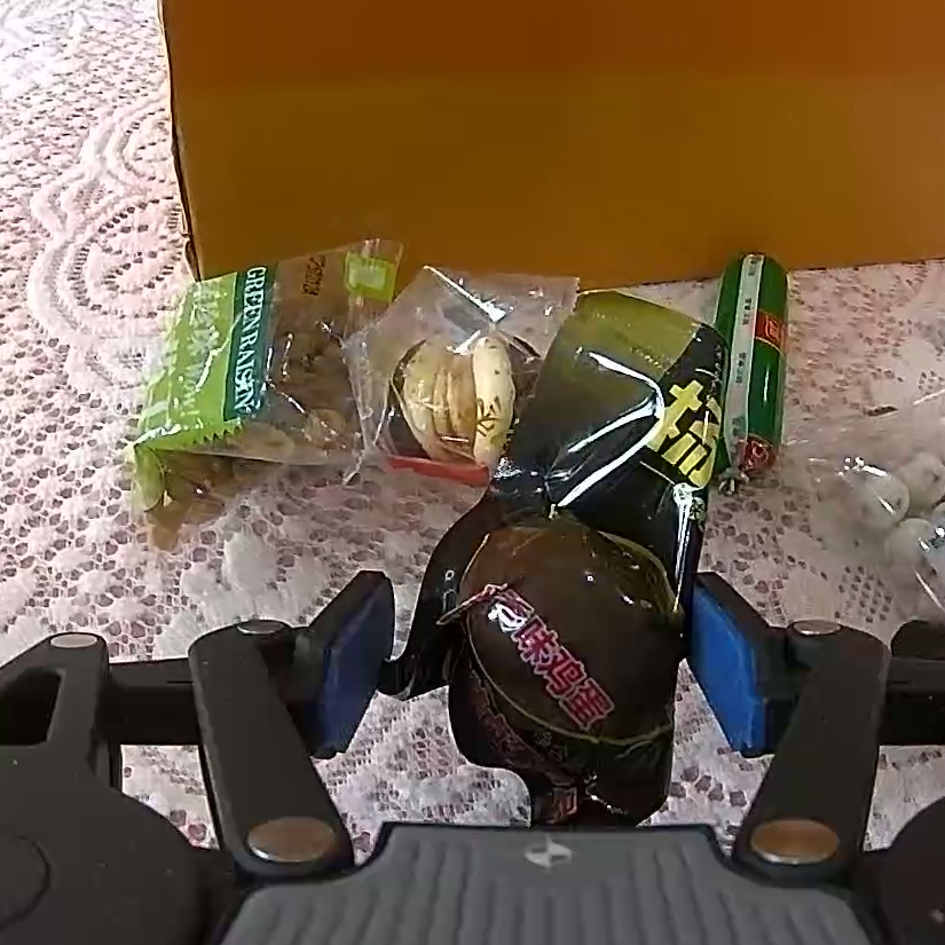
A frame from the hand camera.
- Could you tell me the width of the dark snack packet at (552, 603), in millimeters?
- 43 millimeters wide.
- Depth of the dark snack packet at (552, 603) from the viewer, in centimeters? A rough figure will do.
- Looks like 13 centimeters.
